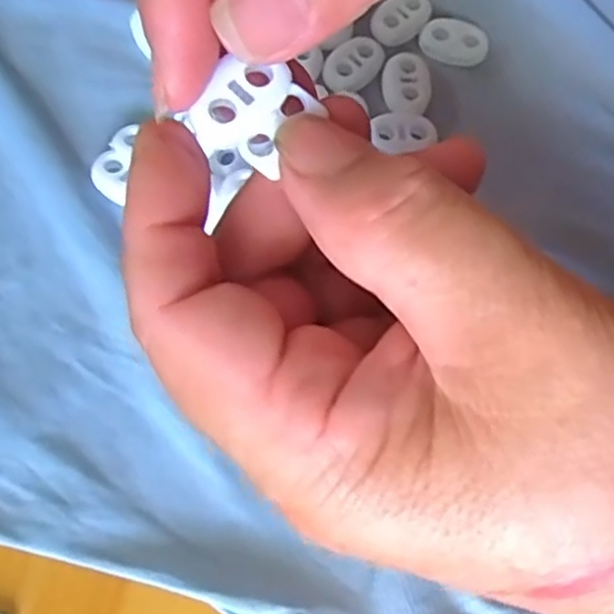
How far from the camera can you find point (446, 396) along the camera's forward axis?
0.376 ft

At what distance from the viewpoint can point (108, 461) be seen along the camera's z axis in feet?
0.618

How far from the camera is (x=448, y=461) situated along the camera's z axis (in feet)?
0.367

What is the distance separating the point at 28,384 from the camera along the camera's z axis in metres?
0.192

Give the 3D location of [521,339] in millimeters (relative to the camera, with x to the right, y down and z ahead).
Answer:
(33, 5, 112)

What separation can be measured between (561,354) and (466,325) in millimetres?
14

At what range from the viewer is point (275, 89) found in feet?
0.453

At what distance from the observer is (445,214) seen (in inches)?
4.62

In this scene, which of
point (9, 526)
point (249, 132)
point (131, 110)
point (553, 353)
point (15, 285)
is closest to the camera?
point (553, 353)

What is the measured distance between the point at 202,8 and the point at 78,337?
0.351 feet

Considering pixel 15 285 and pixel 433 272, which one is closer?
pixel 433 272

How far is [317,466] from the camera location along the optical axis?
0.113m

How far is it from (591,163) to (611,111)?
2.3 cm

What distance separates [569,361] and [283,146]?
0.205ft

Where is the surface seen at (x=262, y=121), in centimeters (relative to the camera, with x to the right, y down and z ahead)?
(-0.9, -3.6, 13.8)

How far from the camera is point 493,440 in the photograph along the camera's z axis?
112 millimetres

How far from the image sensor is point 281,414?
11.5 cm

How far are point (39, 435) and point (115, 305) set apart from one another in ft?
0.132

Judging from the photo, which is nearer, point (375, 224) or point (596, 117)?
point (375, 224)

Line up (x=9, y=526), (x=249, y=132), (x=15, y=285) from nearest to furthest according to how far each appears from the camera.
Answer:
(x=249, y=132) < (x=9, y=526) < (x=15, y=285)

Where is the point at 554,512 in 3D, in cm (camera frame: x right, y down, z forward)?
(3.7, 3.0, 11.1)

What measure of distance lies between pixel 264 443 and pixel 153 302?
0.030 meters

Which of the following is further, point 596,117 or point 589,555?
point 596,117
